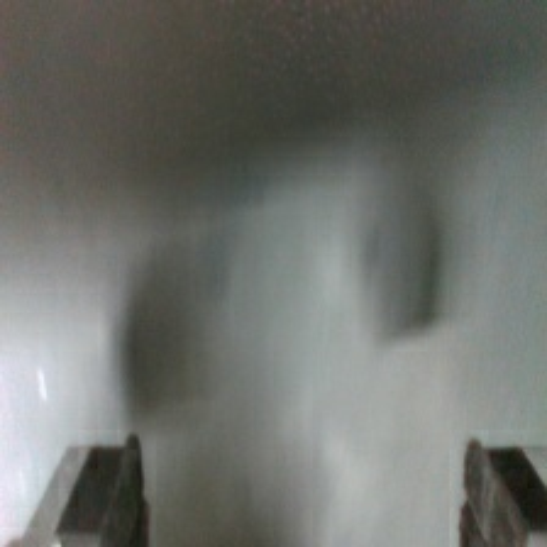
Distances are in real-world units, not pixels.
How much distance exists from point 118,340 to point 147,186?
2.2 cm

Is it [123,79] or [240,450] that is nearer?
[123,79]

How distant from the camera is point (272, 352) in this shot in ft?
0.30

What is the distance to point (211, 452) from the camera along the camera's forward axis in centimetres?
9.7

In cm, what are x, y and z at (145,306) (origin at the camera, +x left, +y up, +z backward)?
(2.9, -0.5, -8.5)

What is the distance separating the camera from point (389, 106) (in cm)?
8.3

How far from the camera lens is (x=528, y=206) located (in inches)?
3.69

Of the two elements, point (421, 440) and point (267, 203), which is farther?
point (421, 440)

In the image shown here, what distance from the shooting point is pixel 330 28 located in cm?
7.7

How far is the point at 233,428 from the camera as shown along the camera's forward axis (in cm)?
9.6

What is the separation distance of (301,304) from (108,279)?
0.04m

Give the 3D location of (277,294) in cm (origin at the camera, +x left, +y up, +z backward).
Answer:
(0.0, -0.3, -8.9)

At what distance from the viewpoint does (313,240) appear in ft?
0.29

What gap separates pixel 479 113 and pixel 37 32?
90 millimetres

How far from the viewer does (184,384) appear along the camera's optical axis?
0.09m

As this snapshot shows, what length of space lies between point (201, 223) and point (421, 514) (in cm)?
8.0

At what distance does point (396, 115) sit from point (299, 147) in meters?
0.02

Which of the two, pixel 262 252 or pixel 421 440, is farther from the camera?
pixel 421 440

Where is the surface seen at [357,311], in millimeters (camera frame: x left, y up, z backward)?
(-19, -6, -93)

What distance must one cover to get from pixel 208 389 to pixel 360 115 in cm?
5.0

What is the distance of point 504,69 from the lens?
0.277 ft
